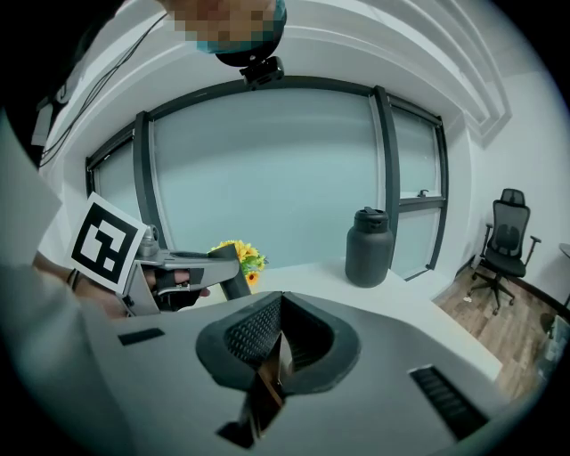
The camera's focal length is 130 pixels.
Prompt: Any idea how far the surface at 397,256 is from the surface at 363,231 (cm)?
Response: It comes to 106.7 centimetres.

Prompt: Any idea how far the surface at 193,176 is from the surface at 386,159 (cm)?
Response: It comes to 126.7 centimetres.

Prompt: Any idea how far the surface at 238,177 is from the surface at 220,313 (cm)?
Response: It comes to 79.4 centimetres.

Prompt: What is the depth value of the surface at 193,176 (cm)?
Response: I'd estimate 72.4 centimetres.

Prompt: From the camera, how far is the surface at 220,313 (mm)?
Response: Around 68 millimetres.

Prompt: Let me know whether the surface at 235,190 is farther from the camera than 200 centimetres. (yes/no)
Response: No

